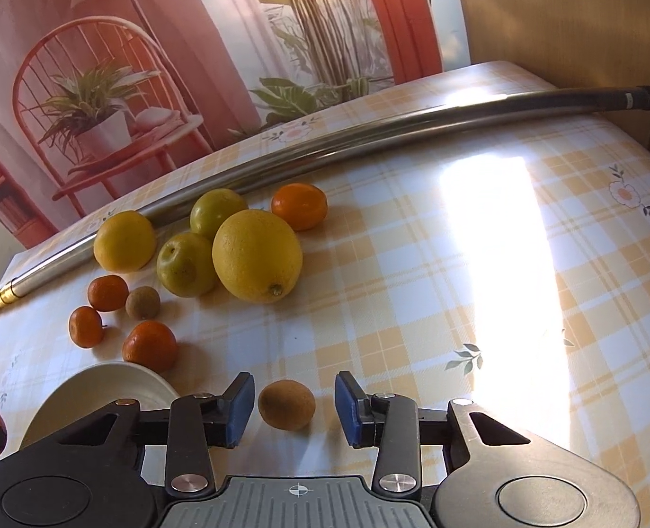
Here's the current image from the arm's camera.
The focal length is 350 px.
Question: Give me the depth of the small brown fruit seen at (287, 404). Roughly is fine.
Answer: Approx. 145 mm

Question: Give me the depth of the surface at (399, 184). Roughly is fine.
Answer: Approx. 269 mm

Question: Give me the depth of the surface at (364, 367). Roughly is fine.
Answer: Approx. 183 mm

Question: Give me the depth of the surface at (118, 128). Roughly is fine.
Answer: Approx. 640 mm

